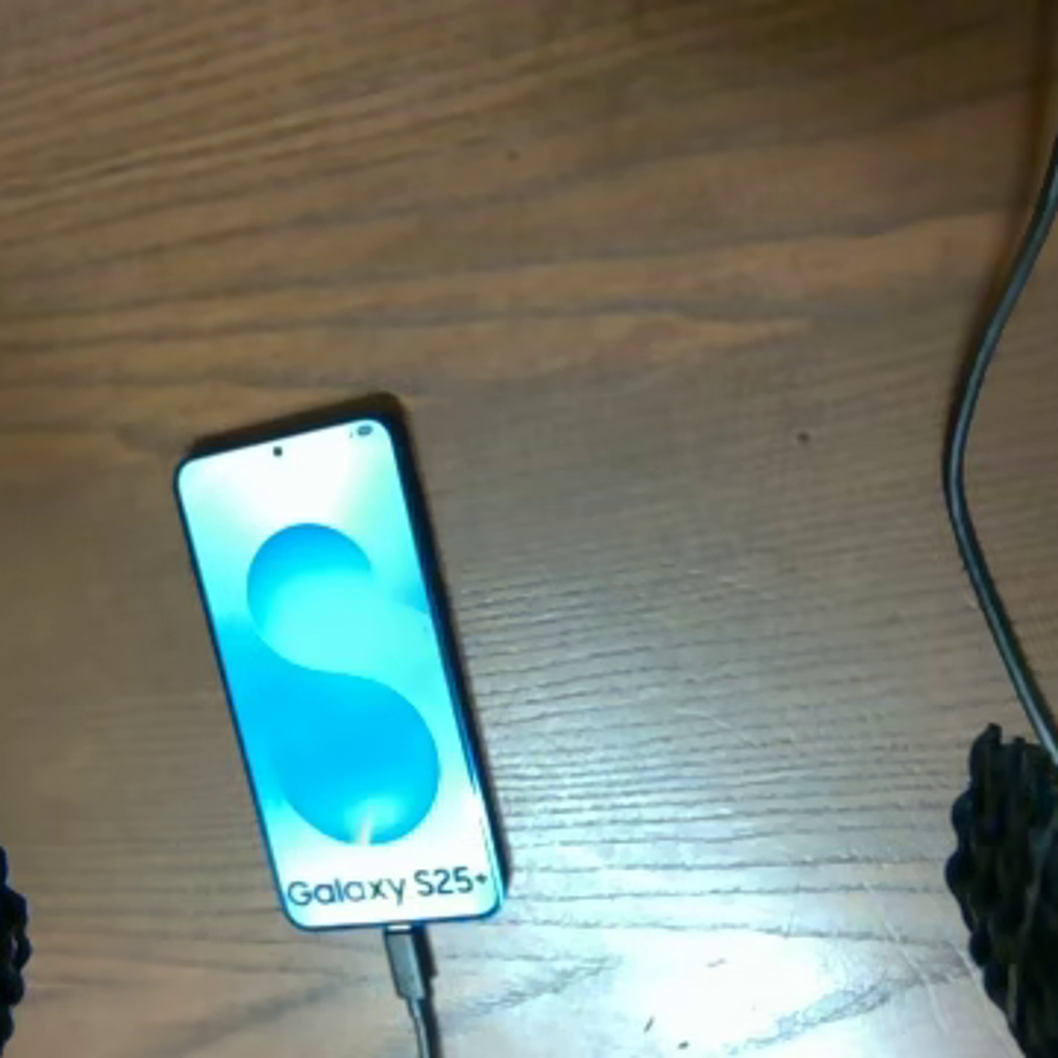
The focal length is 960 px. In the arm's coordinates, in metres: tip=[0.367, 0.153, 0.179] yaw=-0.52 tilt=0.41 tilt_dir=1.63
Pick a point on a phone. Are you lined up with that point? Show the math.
Phone: at (295, 489)
Going straight down, the gripper lands at: (606, 594)
Gap right in the image ~ -0.092 m
Gap up in the image ~ 0.029 m
Image right, in the arm's axes = (cos(yaw), sin(yaw)) = (cos(-0.52), sin(-0.52)) = (0.868, -0.497)
Image up, in the arm's axes = (-sin(yaw), cos(yaw)) = (0.497, 0.868)
Move = gap right * image right + gap up * image up = -0.092 * (0.868, -0.497) + 0.029 * (0.497, 0.868) = (-0.065, 0.071) m
Target = tip + move = (0.367, 0.153) + (-0.065, 0.071) = (0.302, 0.224) m
Length of the move = sqrt((-0.065)**2 + 0.071**2) = 0.096 m
Lined up (within 0.02 m)? 0.096 >= 0.02, so no
